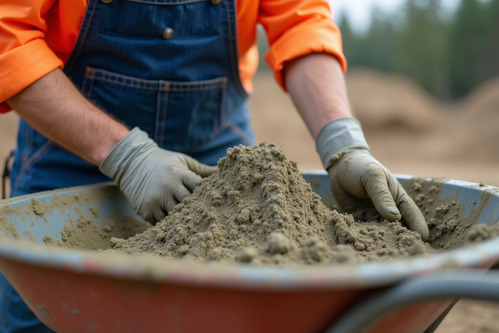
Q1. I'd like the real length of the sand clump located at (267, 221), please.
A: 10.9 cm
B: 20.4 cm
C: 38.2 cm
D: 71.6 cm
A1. C

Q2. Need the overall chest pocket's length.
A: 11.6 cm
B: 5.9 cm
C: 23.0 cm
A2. C

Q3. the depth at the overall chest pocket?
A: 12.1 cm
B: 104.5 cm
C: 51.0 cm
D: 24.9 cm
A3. B

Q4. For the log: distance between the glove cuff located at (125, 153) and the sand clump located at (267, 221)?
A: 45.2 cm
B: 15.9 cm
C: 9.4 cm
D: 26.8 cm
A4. D

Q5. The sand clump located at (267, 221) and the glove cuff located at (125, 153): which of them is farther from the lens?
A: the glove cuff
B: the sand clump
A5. A

